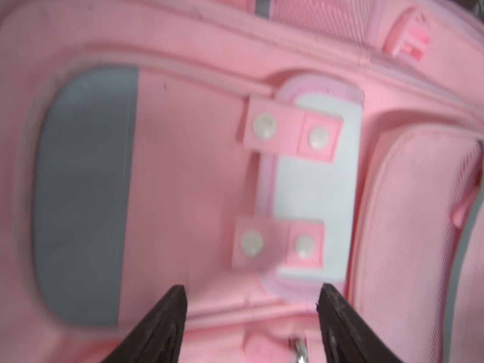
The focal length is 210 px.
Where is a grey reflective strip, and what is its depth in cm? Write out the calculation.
Location: (83, 161)
Edges: (69, 322), (91, 70)
Span in pixels = sqrt((91 - 69)**2 + (322 - 70)**2) = 253 px
Real span ~ 10.2 cm
Depth = focal length * real span / span in pixels = 210 * 10.2 / 253 = 8.5 cm
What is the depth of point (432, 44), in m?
0.134
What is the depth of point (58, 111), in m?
0.083
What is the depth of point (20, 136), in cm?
8.0
